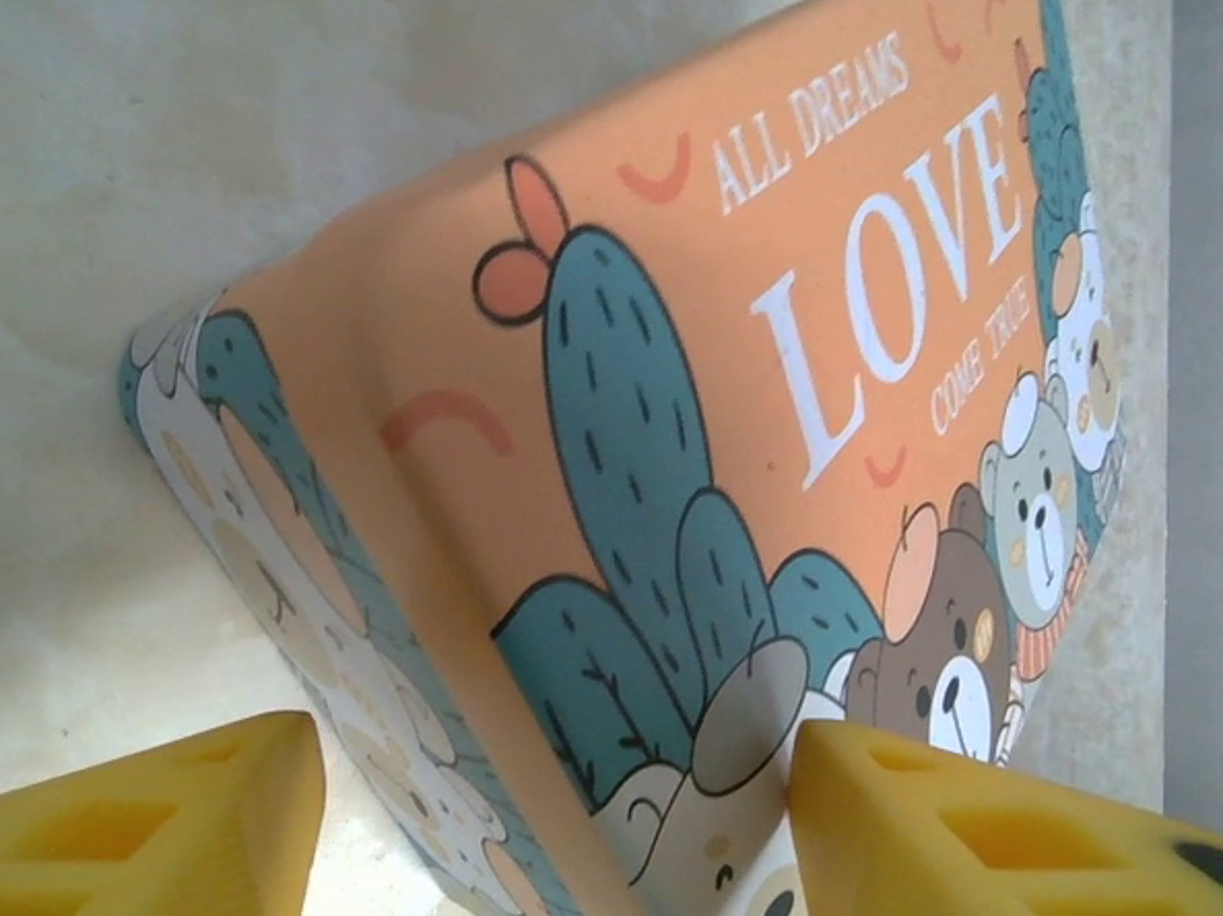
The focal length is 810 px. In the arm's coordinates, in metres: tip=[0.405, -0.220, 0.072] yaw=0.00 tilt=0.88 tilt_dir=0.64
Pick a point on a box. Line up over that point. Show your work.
Box: pixel (679, 430)
Going straight down, the gripper lands at: (556, 758)
Gap right in the image ≈ -0.002 m
Gap up in the image ≈ 0.038 m
Image right, in the arm's axes = (cos(yaw), sin(yaw)) = (cos(0.00), sin(0.00)) = (1.000, 0.000)
Image up, in the arm's axes = (-sin(yaw), cos(yaw)) = (0.000, 1.000)
Move = gap right · image right + gap up · image up = -0.002 · (1.000, 0.000) + 0.038 · (0.000, 1.000) = (-0.002, 0.038) m
New position = tip + move = (0.405, -0.220) + (-0.002, 0.038) = (0.403, -0.182) m
Distance to move = √((-0.002)² + 0.038²) = 0.038 m
Lined up before moving (within 0.02 m)? 0.038 ≥ 0.02, so no
